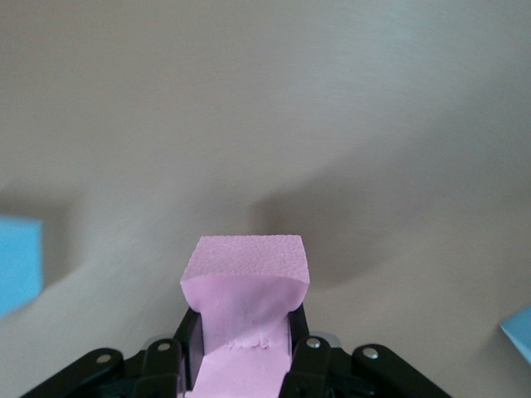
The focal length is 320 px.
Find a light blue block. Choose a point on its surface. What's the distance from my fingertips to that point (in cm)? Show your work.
Where the fingertips would meet: at (246, 317), depth ≈ 16.4 cm
Light blue block: at (21, 234), depth ≈ 23.6 cm
Ahead = object depth − fingertip depth = 23.6 − 16.4 = 7.2 cm
Right of the fingertips ≈ -17.2 cm
Down from the fingertips ≈ -3.5 cm
Total distance = √(ahead² + right² + down²) = √(7.2² + (-17.2)² + (-3.5)²) = 19.0 cm
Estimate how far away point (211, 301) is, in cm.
14.2
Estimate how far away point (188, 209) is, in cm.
24.2
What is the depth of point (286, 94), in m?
0.222
